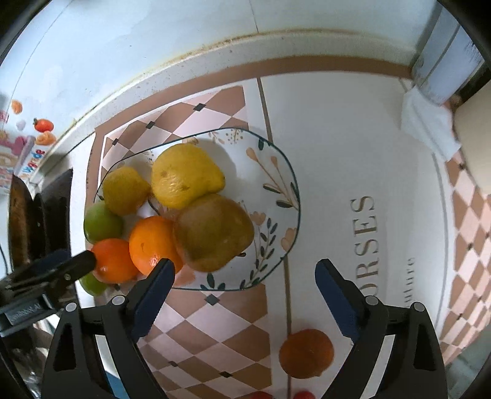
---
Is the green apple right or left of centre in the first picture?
left
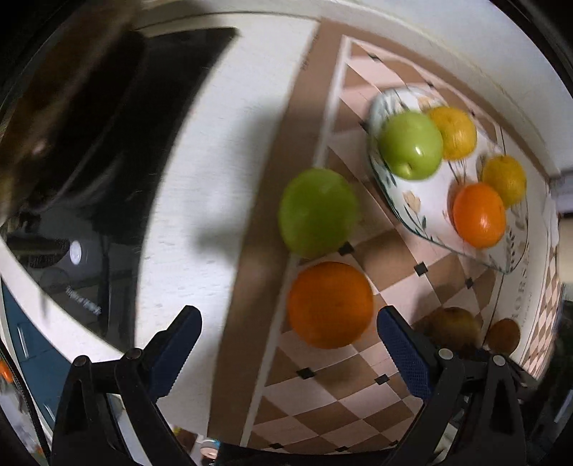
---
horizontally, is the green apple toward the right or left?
right
